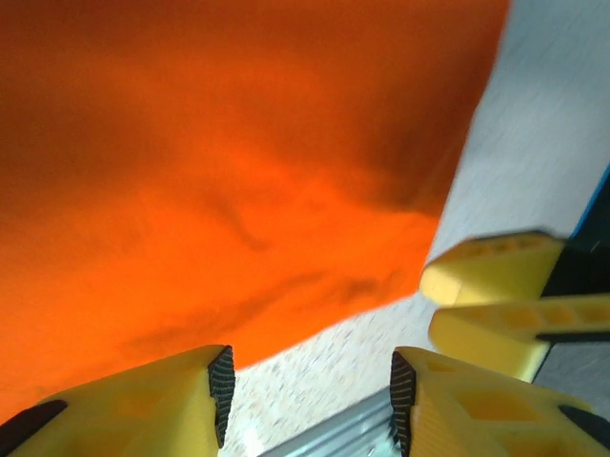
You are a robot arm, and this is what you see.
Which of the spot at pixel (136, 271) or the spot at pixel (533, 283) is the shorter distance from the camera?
the spot at pixel (136, 271)

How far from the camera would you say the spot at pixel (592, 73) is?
36.1 cm

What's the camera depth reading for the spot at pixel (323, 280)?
21.7 cm

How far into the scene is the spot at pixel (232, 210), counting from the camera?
15.9 cm

